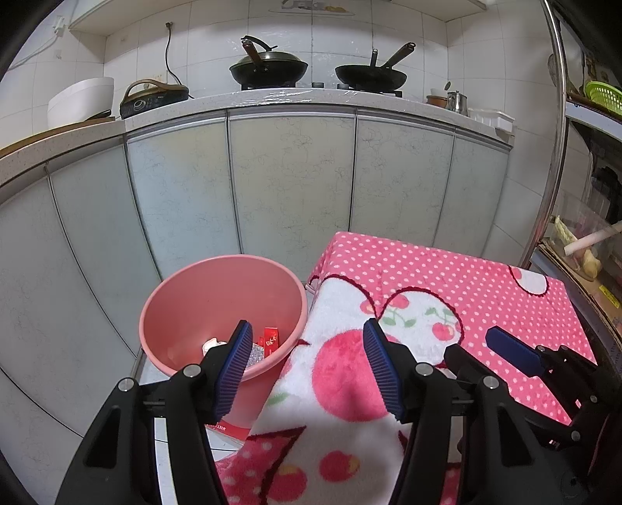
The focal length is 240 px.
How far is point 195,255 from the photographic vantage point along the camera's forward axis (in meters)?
0.842

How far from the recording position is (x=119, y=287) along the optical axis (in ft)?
1.912

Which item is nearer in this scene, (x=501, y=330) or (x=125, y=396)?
(x=125, y=396)

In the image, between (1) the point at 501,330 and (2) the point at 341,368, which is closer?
(1) the point at 501,330

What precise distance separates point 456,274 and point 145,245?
0.967 m

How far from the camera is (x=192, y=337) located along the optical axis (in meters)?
0.369

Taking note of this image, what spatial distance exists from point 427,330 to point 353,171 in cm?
61.5

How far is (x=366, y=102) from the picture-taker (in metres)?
0.597

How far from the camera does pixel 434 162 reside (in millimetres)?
732

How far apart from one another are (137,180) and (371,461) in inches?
36.77

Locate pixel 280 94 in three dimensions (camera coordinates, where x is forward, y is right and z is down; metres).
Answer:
(0.561, -0.084, -0.490)

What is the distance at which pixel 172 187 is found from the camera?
68.3 cm

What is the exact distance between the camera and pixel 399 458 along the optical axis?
13.8cm

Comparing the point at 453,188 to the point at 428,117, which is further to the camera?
the point at 453,188

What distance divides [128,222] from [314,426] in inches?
32.68

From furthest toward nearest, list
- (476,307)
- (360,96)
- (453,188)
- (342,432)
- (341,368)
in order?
(453,188), (360,96), (476,307), (341,368), (342,432)

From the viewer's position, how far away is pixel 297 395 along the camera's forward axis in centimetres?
18.9

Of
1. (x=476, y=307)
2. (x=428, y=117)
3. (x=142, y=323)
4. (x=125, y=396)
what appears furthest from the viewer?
(x=428, y=117)

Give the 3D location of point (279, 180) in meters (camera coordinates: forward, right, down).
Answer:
(0.730, -0.094, -0.266)

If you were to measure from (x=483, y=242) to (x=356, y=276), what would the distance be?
3.437 ft

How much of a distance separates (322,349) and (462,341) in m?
0.173

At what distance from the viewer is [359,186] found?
0.770 m

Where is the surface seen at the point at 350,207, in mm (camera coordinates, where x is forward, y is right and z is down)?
(812, 142, -197)
